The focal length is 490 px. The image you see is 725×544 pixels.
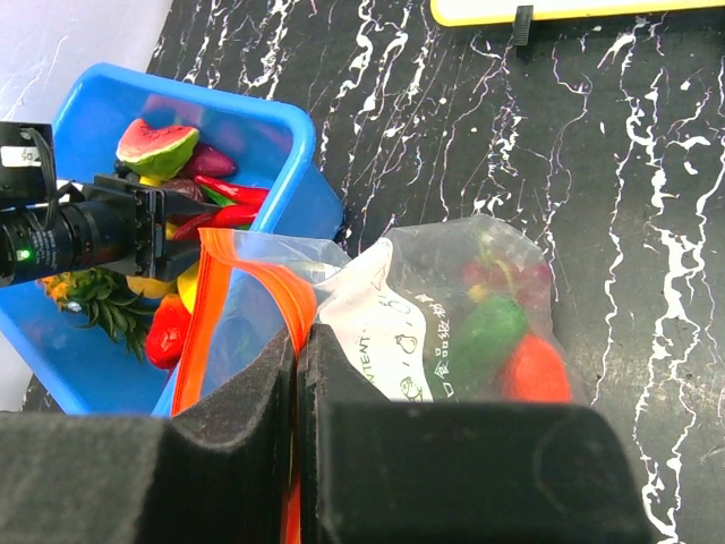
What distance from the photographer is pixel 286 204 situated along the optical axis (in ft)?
1.179

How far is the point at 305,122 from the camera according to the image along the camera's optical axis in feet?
1.208

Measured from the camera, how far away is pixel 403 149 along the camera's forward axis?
0.474 metres

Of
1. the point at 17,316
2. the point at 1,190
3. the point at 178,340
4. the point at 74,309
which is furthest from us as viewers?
the point at 74,309

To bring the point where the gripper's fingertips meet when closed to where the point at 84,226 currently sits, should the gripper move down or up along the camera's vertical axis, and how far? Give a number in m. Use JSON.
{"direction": "up", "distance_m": 0.056}

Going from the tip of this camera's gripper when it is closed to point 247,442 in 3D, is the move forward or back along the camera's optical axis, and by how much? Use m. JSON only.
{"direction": "back", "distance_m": 0.085}

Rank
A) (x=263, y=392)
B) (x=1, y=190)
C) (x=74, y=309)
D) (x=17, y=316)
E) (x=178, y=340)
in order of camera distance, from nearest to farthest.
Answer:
(x=263, y=392) < (x=1, y=190) < (x=178, y=340) < (x=17, y=316) < (x=74, y=309)

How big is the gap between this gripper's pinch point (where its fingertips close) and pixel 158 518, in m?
0.109

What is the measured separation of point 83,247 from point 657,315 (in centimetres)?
42.7

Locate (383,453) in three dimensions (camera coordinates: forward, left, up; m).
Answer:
(0.034, -0.001, -0.012)

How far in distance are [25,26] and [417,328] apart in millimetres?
716

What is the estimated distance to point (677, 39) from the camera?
0.391 meters

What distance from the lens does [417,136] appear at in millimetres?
472

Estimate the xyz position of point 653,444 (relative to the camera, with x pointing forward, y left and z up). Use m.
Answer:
(0.319, -0.183, -0.109)

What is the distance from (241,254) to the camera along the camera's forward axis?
17.7 cm

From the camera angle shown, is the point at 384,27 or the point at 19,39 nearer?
the point at 384,27

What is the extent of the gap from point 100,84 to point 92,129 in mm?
57

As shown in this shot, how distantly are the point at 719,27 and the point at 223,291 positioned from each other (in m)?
0.415

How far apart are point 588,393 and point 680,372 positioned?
56 mm

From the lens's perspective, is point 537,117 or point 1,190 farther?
point 537,117

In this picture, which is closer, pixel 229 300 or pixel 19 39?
pixel 229 300

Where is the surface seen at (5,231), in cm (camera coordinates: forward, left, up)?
(32.8, 25.3, 2.9)

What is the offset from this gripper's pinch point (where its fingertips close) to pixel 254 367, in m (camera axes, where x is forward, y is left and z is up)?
(-0.041, 0.005, -0.003)

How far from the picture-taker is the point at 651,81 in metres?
0.390

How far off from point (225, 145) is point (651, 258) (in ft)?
1.328

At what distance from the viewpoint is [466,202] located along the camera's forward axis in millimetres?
429

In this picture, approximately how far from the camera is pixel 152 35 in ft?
2.467
